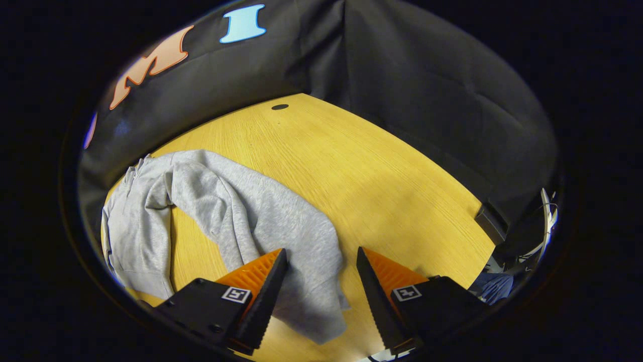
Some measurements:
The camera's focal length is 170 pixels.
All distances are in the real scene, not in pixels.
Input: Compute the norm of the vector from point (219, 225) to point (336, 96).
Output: 72.9 cm
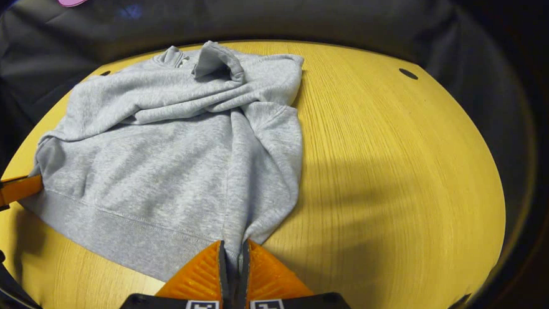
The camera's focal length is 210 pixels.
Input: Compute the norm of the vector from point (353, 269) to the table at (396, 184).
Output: 10.8 cm
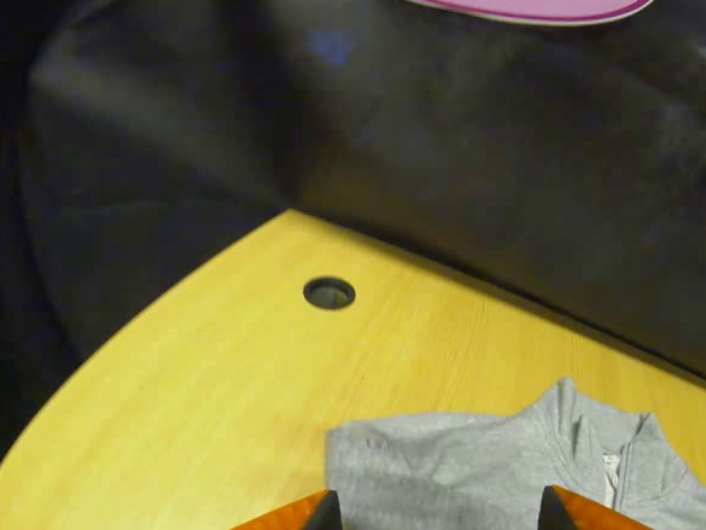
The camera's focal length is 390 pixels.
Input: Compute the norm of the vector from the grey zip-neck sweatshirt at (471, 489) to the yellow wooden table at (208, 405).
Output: 20.9 cm
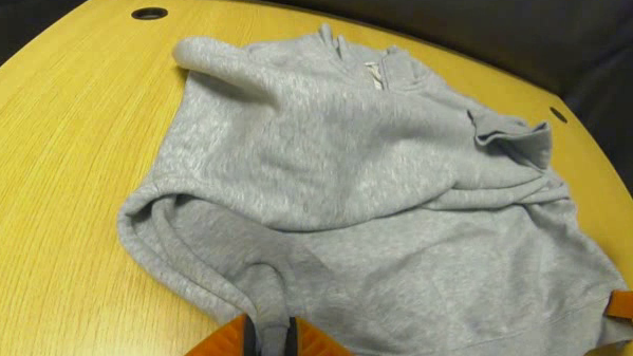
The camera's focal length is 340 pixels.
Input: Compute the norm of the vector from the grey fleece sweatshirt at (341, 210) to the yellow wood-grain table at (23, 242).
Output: 21.6 cm
